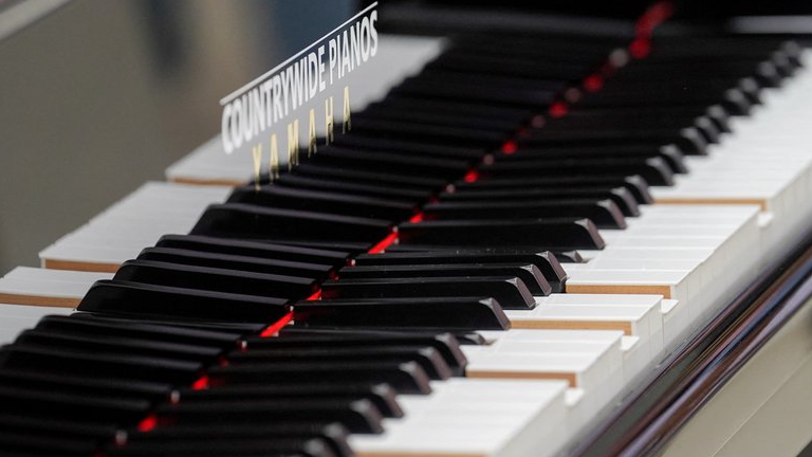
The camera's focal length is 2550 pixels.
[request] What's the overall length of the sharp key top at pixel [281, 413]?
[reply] around 8.7cm
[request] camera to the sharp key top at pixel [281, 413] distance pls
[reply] Somewhere near 99.8cm.
